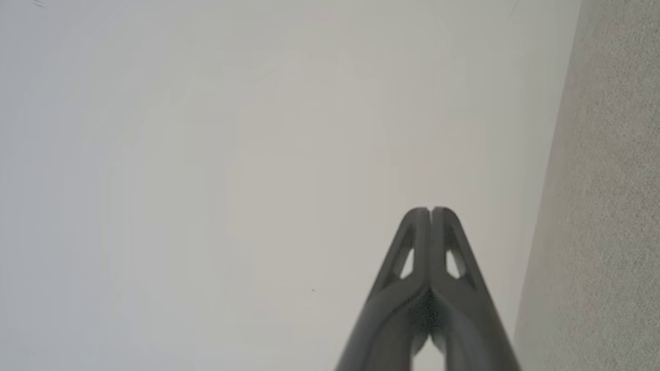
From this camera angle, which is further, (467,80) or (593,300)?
(467,80)

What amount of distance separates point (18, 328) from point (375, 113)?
2.701 ft

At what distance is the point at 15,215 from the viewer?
84.3 centimetres

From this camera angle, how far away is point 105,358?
39.80 inches

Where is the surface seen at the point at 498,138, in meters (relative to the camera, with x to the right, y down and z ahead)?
(0.248, -0.068, 0.631)

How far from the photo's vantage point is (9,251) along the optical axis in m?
0.890

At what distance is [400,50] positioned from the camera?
23.27 inches

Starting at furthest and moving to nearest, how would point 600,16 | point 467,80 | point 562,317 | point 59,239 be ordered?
point 59,239
point 467,80
point 562,317
point 600,16

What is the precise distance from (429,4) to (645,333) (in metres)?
0.462

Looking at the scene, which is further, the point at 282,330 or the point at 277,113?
the point at 282,330

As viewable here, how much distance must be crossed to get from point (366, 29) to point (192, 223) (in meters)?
0.430

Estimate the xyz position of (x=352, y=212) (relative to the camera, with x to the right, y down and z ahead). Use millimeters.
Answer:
(37, 43, 736)

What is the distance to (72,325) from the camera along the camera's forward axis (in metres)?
0.967

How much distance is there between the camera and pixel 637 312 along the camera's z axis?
22.2 centimetres

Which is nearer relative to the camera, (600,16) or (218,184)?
(600,16)

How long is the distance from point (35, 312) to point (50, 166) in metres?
0.342

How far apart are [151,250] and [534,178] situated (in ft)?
2.107

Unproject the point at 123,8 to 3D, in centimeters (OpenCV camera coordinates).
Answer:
(-26.6, -23.2, 62.6)

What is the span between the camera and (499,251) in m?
0.739

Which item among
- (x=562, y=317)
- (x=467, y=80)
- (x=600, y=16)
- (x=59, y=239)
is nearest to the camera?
(x=600, y=16)

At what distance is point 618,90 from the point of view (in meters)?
0.237

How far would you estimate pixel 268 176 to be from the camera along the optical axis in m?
0.725

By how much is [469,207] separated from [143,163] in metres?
0.506
